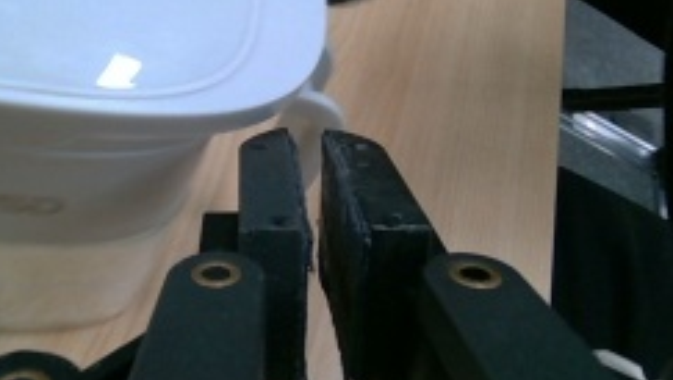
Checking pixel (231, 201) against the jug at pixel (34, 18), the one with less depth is the jug at pixel (34, 18).
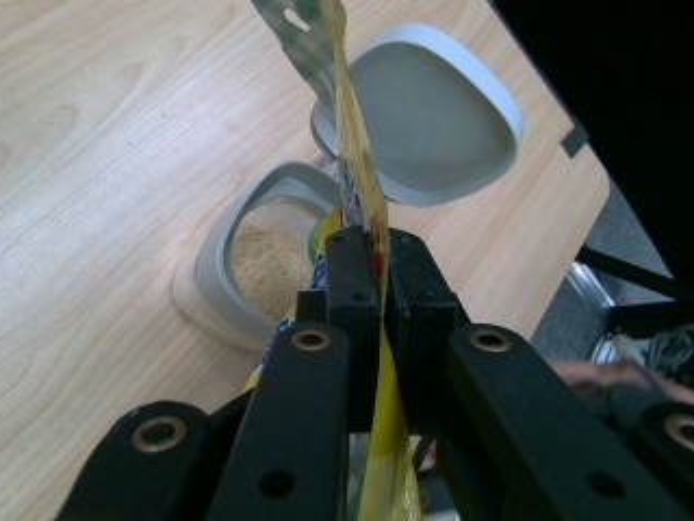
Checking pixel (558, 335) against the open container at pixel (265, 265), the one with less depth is the open container at pixel (265, 265).
